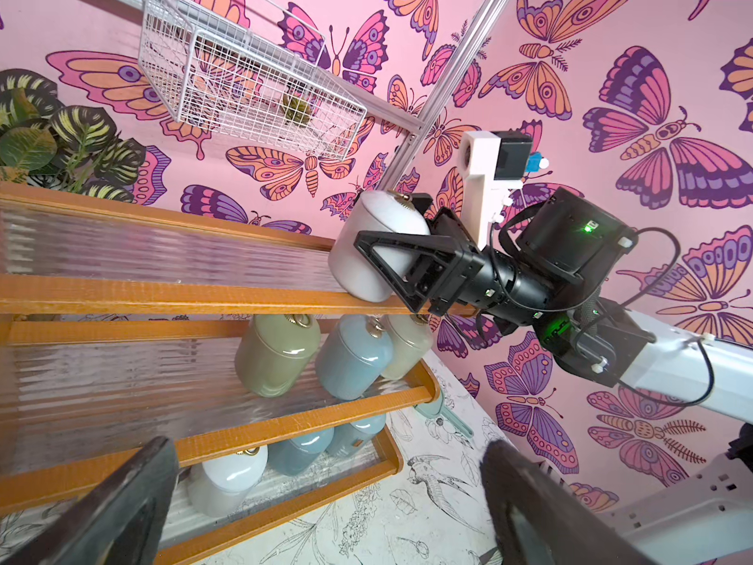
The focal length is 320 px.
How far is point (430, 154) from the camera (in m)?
0.874
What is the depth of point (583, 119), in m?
0.633
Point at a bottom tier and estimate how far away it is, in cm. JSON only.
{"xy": [282, 499], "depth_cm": 42.7}
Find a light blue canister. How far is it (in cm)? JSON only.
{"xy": [357, 350], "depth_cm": 35.3}
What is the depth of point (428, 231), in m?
0.281
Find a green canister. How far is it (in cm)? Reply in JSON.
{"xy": [282, 340], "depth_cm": 30.9}
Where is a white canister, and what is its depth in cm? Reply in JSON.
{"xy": [225, 477], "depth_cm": 33.1}
